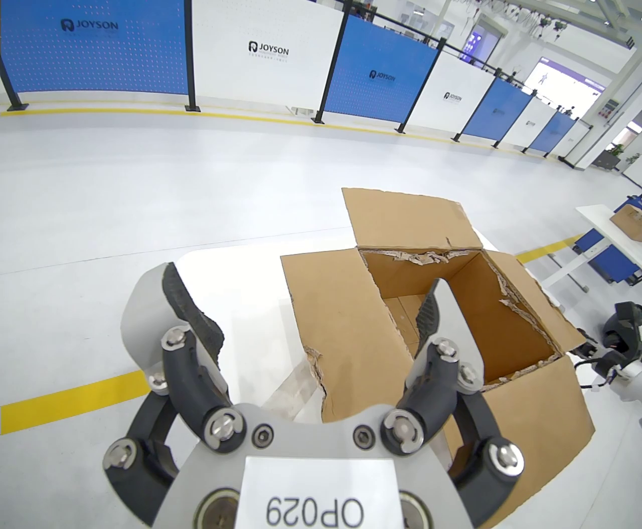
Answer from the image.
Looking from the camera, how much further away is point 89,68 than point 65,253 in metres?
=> 0.67 metres
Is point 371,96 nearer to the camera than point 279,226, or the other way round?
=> point 279,226
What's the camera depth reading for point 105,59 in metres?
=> 1.76 metres
